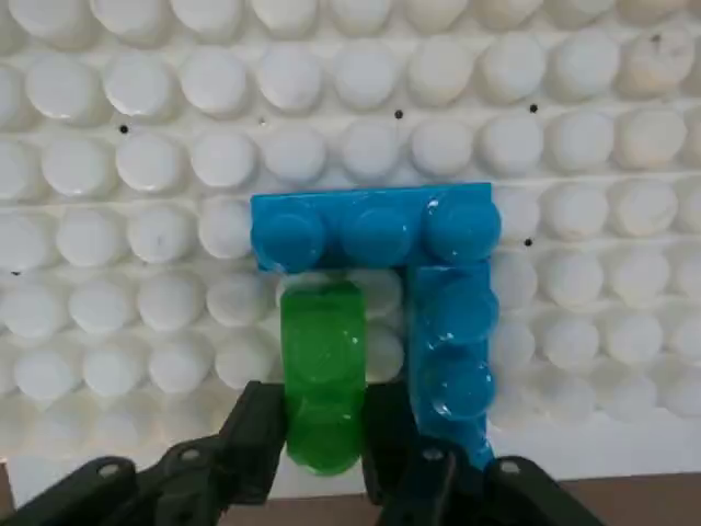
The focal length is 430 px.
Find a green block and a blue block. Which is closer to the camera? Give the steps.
Green block: at (322, 317), depth ≈ 13.2 cm
Blue block: at (424, 225), depth ≈ 15.9 cm
Depths: 13.2 < 15.9
Answer: green block
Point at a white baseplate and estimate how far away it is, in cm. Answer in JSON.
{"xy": [151, 112], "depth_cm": 17.7}
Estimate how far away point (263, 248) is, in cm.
14.8
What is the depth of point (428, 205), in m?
0.160
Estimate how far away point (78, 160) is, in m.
0.180
